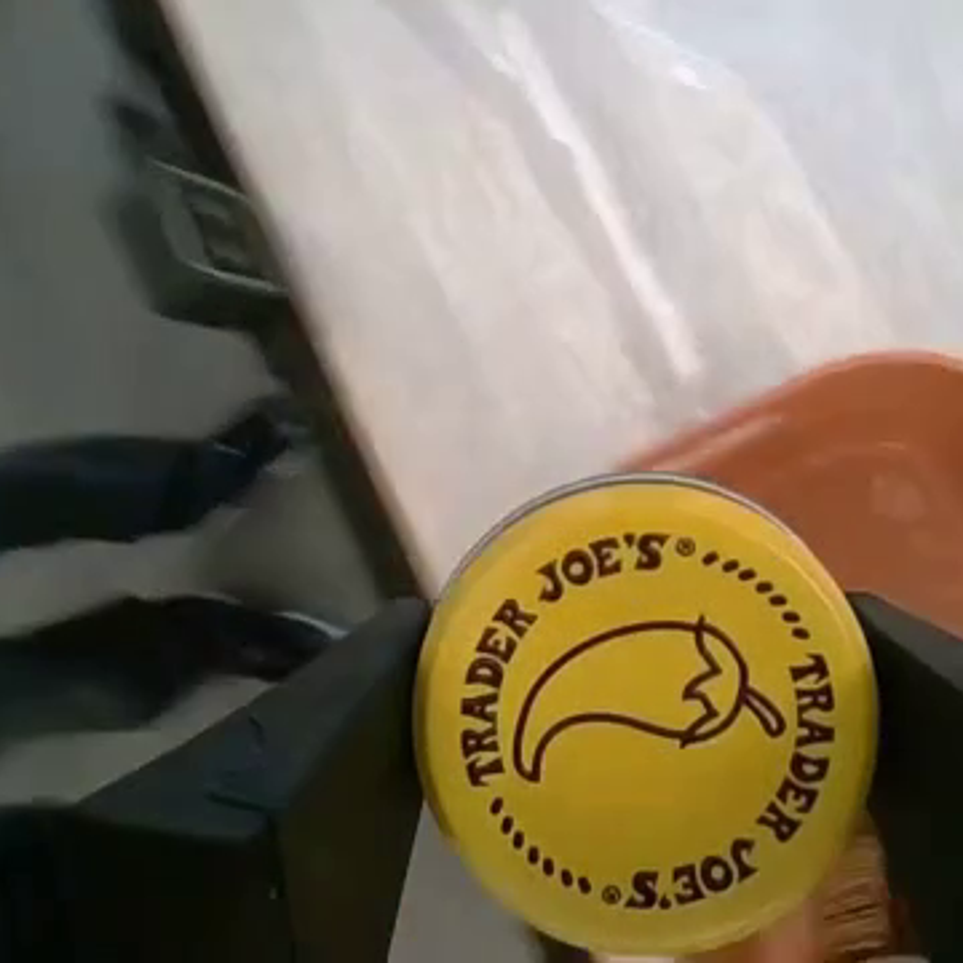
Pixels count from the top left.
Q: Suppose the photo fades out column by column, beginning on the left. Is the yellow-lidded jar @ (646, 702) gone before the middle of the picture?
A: No.
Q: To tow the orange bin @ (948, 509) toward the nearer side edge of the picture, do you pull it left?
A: No.
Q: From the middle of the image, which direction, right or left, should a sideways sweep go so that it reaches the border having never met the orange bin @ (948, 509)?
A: Left.
